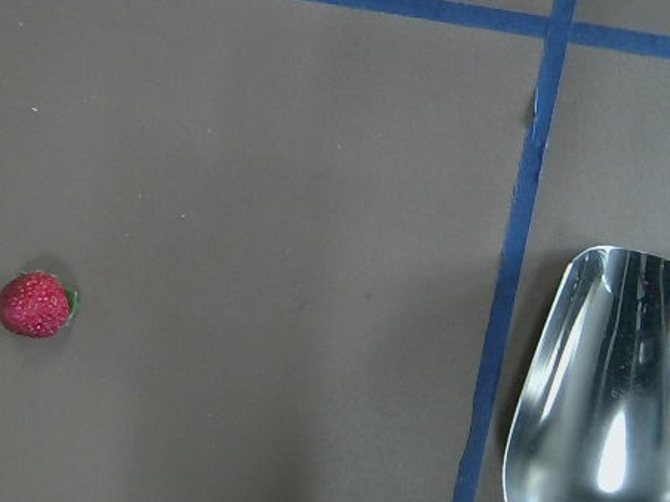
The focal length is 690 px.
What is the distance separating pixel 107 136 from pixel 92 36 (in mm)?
50

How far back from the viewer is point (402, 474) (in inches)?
13.05

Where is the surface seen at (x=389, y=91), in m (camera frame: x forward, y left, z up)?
(0.324, -0.025, 0.076)

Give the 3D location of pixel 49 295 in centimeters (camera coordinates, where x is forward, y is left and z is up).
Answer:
(31.3, 13.3, -2.1)

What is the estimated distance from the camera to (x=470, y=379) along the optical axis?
0.329m

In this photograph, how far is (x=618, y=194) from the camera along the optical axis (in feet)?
1.061

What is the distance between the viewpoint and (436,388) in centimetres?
32.9

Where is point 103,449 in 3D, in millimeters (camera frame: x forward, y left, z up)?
(334, 114, -98)

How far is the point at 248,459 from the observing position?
333 millimetres

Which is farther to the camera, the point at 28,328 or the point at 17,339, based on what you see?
the point at 17,339

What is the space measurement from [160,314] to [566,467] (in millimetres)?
198

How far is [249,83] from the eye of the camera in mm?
325

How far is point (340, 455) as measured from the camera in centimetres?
33.2

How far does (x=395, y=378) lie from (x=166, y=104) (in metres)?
0.171

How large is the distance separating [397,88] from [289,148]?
58 mm

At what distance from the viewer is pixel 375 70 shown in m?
0.324

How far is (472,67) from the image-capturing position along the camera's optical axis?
32.3 cm

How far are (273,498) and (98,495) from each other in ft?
0.285

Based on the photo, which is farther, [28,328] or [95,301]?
[95,301]

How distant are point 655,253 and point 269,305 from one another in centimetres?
18.0
